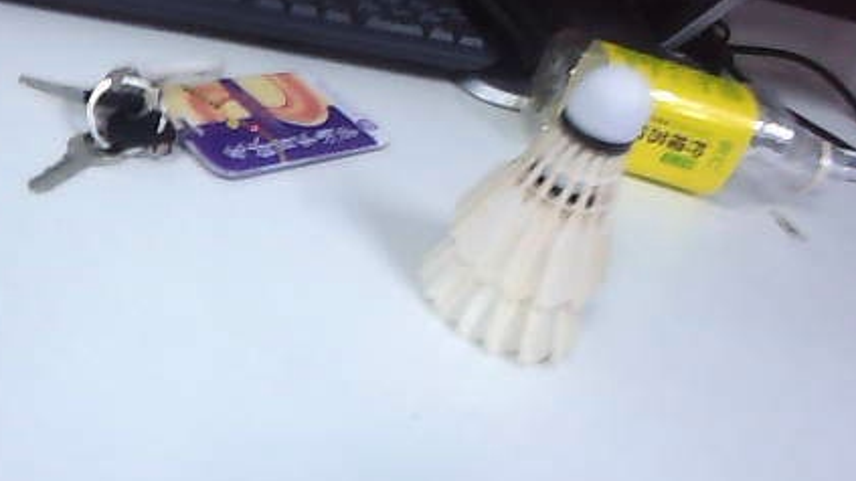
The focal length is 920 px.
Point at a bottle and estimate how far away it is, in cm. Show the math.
Pixel: (709, 138)
Opposite edges: (700, 193), (734, 81)
Apparent size = sqrt((734 - 700)^2 + (193 - 81)^2) = 117 px
Physical size ≈ 6.1 cm
Depth = focal length * physical size / apparent size = 920 * 6.1 / 117 = 48.0 cm
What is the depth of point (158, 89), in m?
0.381
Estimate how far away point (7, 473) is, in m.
0.243
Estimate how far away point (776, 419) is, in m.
0.367
